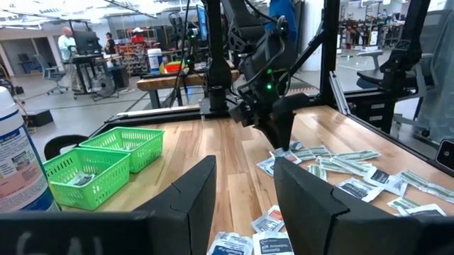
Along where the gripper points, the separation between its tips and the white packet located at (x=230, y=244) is 5.1 in.
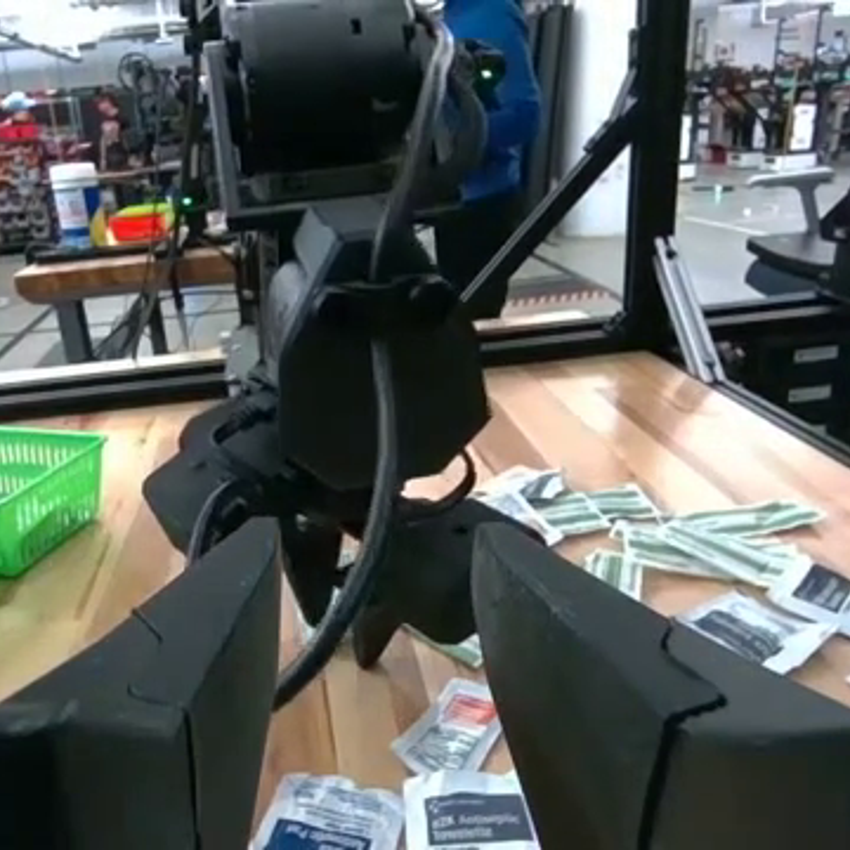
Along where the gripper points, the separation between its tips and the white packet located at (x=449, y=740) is 6.3 in.
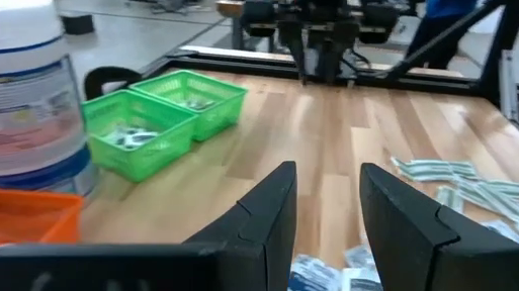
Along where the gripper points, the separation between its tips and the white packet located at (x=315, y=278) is 5.5 in.
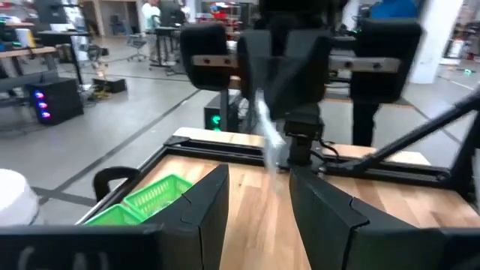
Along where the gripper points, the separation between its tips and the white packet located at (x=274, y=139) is 1.1 in.
